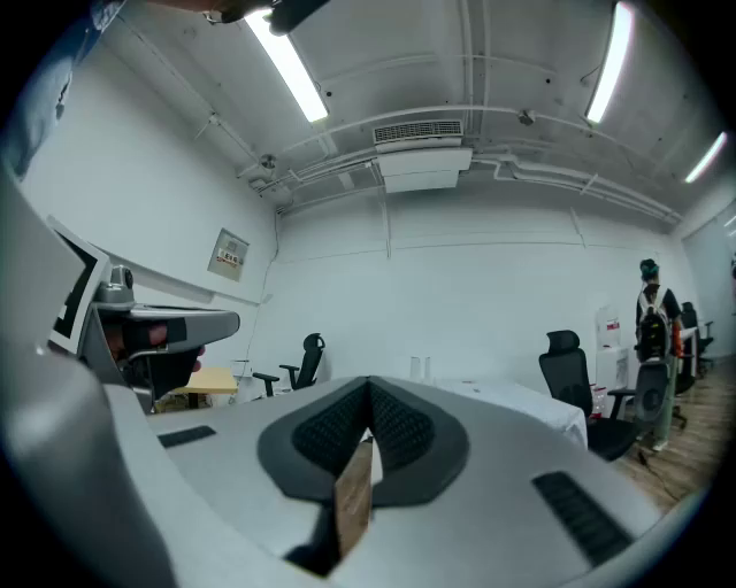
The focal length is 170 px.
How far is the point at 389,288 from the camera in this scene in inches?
70.50

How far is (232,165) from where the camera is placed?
1.537 metres

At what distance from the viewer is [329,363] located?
1.761 metres

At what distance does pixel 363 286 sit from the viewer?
1871 mm

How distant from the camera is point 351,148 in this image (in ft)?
5.846

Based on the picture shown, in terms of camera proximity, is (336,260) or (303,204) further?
(303,204)

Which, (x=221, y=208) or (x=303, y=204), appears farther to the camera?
(x=303, y=204)

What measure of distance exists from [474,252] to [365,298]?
1.266m

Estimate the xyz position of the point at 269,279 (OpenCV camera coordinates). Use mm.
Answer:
(-1365, -168, 2203)

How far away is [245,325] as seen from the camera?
189.4 centimetres

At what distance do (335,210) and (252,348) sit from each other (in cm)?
222.9

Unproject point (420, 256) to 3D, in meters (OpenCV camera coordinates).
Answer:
(0.555, -0.376, 1.782)

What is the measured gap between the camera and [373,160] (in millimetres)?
1677

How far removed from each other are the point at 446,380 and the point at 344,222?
7.006ft

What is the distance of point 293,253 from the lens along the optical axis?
89.62 inches

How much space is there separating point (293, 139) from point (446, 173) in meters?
1.657

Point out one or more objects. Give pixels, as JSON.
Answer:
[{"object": "person", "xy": [651, 334]}]

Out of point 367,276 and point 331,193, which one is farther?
point 331,193
